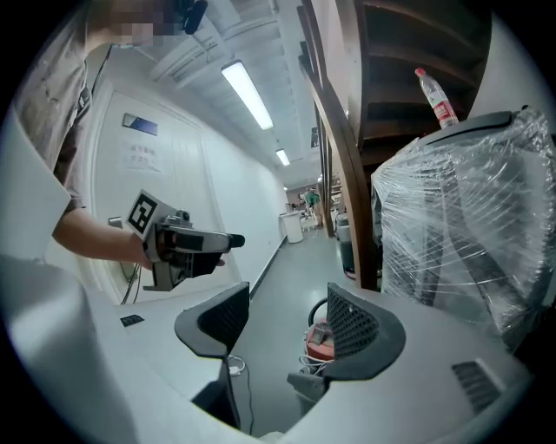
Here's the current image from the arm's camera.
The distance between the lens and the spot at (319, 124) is 131.6 centimeters.
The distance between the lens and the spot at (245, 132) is 225.8 centimeters.
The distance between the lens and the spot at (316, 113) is 123.1 centimeters.
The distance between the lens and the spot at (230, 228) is 141.1 centimeters.
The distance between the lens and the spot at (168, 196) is 75.1 centimeters.
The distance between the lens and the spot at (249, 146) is 257.0 centimeters.
